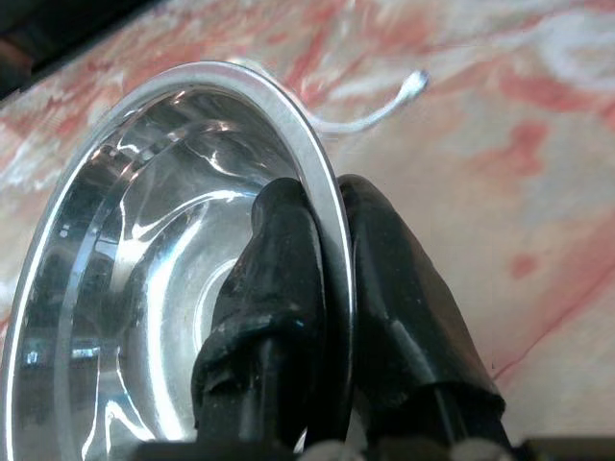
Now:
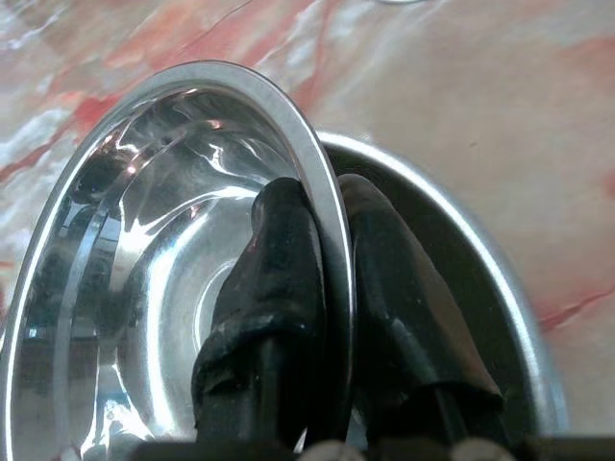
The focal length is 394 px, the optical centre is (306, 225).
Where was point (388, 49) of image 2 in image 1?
[344, 170]
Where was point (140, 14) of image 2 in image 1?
hidden
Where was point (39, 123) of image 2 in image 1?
hidden
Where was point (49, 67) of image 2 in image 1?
hidden
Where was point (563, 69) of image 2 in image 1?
[479, 179]
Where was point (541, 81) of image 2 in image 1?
[464, 189]
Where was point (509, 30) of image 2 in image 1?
[436, 149]
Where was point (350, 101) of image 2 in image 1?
hidden
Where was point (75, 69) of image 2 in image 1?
hidden
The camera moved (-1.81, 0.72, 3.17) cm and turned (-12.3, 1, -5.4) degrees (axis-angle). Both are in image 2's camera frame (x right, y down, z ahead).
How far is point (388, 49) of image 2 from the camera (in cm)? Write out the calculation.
Same point in image 1: (344, 170)
Lens distortion: small
With the camera's turn undone = (344, 170) rotated by (12.3, -1, 5.4) degrees = (348, 84)
Disparity in x = 348 − 388 = -40 px
Pixels from centre = 348 − 306 = 42 px
Depth = (focal length × move right − pixels from centre × move ahead) / disparity = (394 × (-1.81) − 42 × 3.17) / (-40) = (-713.14 − 133.14) / (-40) = -846.28 / (-40) = 21.2 cm
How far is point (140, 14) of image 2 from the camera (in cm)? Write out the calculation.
Same point in image 1: hidden, so can't triangulate
Depth by eye ≈ 32.8 cm
